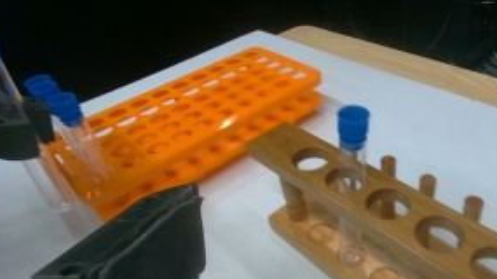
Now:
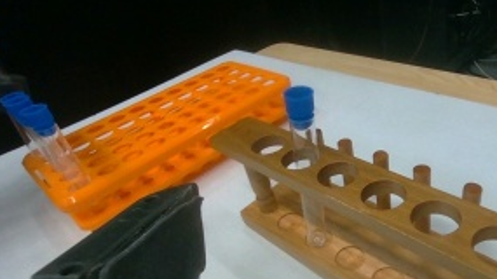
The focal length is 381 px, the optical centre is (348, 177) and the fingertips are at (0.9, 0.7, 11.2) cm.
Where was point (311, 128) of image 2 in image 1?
[360, 152]
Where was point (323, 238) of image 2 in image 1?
[356, 255]
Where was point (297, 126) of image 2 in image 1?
[347, 148]
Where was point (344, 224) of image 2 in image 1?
[378, 243]
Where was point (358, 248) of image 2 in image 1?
[393, 270]
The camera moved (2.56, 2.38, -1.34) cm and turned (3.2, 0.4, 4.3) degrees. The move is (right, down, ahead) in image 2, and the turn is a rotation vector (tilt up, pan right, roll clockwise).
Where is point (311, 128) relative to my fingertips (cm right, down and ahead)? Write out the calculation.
Same point in image 1: (360, 152)
Lens distortion: small
Corrected for the turn = (360, 152) rotated by (-3.2, -0.4, -4.3) degrees = (356, 173)
Parallax in x = 356 - 311 = 45 px
Pixels from centre = 356 - 348 = 8 px
Depth = (focal length * move right - pixels from centre * move ahead) / parallax = (381 * 2.56 - 8 * (-1.34)) / 45 = (975.36 - (-10.72)) / 45 = 986.08 / 45 = 21.9 cm
Right of the camera = (x - centre x) * depth / focal length = (311 - 348) * 21.9 / 381 = -2.1 cm
Down from the camera = (y - centre y) * depth / focal length = (128 - 177) * 21.9 / 381 = -2.8 cm
From the fingertips = (right, down, depth) - fingertips = (-2.1, -2.8, 21.9) - (0.9, 0.7, 11.2) = (-3.0, -3.5, 10.7) cm
Between the fingers? no
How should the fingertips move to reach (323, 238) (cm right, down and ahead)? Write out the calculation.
Same point in image 1: (356, 255)
Lens distortion: small
Corrected for the turn = (356, 255) rotated by (-3.2, -0.4, -4.3) degrees = (360, 277)
Parallax in y = 277 - 238 = 39 px
Pixels from centre = 277 - 177 = 100 px
Depth = (focal length * move down - pixels from centre * move ahead) / parallax = (381 * 2.38 - 100 * (-1.34)) / 39 = (906.78 - (-134)) / 39 = 1040.78 / 39 = 26.7 cm
Right of the camera = (x - centre x) * depth / focal length = (323 - 348) * 26.7 / 381 = -1.8 cm
Down from the camera = (y - centre y) * depth / focal length = (238 - 177) * 26.7 / 381 = 4.3 cm
From the fingertips = (right, down, depth) - fingertips = (-1.8, 4.3, 26.7) - (0.9, 0.7, 11.2) = (-2.7, 3.6, 15.5) cm
Between the fingers? no
